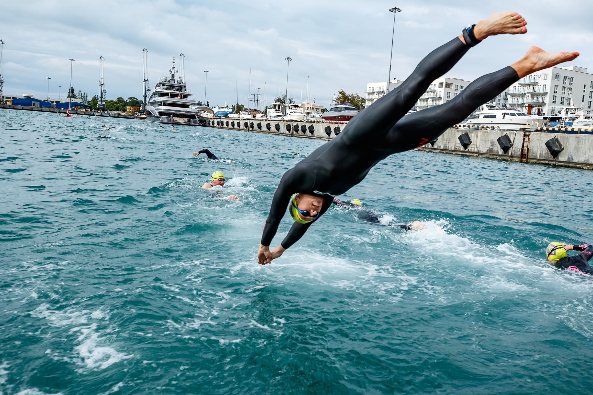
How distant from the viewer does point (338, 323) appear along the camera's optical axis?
5715 millimetres

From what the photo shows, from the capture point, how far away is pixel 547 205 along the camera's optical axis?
1452cm

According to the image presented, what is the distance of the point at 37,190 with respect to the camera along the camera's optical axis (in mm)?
12803

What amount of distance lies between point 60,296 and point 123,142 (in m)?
29.6

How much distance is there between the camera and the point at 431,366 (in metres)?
4.72

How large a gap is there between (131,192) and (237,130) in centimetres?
6471

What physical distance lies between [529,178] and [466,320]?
19341mm

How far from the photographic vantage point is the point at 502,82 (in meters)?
4.22

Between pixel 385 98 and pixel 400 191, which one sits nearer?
pixel 385 98

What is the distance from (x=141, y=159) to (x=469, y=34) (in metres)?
21.3

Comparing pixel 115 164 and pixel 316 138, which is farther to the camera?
pixel 316 138

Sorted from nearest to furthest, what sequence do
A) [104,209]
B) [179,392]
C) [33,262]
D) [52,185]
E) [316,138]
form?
[179,392]
[33,262]
[104,209]
[52,185]
[316,138]

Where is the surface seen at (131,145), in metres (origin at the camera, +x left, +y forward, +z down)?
(11.52, 30.99, -3.63)

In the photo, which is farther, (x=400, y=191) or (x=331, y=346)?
(x=400, y=191)

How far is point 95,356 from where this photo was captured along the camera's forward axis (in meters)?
4.74

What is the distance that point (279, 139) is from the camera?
5346cm

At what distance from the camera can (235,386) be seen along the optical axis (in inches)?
170

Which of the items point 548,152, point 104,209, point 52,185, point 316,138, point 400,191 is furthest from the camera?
point 316,138

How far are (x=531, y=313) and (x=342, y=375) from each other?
3376 millimetres

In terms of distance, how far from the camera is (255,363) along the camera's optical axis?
472 cm

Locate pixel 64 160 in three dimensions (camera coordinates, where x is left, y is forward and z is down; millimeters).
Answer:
(10265, 19806, -1638)

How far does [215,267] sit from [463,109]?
503 centimetres

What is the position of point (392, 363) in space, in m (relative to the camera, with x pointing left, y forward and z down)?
(-1.07, 4.76, 1.85)
